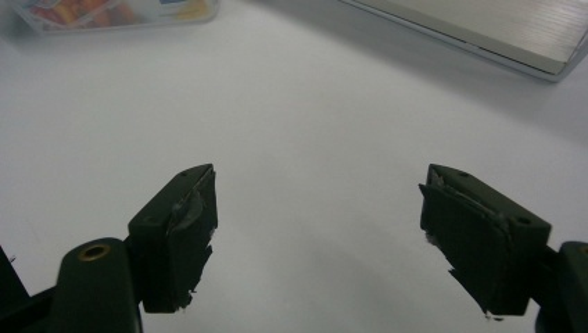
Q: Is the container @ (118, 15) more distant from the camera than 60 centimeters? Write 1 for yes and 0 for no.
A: 0
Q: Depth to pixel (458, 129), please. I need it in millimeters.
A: Depth: 191 millimeters.
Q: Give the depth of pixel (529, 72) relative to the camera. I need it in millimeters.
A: About 204 millimeters from the camera.
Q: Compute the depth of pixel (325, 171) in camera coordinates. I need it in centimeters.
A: That's 18.7 centimeters.
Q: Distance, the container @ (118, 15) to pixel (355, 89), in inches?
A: I get 8.8 inches.
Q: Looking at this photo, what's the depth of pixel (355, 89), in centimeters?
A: Depth: 21.7 centimeters.
